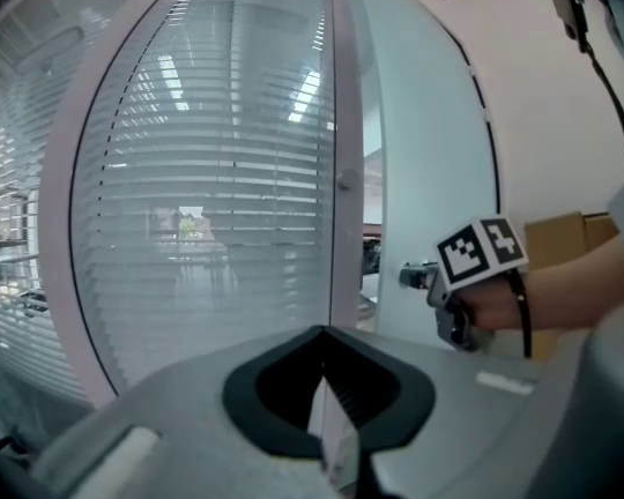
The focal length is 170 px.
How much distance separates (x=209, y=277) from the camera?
207 mm

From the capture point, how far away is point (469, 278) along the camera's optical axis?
140 mm

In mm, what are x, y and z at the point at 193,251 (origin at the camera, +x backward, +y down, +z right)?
(-196, 3, -150)

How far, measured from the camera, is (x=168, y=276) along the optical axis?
0.614ft

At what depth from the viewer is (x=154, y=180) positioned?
16.5cm

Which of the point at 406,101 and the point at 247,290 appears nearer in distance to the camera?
the point at 247,290

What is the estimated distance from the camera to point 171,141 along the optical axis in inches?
6.45

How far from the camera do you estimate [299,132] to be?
21.9cm

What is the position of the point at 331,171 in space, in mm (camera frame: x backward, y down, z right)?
(-240, -114, 28)

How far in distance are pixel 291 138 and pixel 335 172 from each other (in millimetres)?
80

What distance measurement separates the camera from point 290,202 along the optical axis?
230 mm

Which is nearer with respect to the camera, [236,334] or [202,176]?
[202,176]

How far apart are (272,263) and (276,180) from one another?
11.3cm

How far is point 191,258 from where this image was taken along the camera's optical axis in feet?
0.642

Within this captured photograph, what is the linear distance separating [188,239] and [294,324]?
188mm

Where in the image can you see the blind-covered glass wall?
(205, 179)

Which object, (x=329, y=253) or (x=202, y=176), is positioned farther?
(x=329, y=253)

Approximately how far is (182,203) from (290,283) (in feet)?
0.586
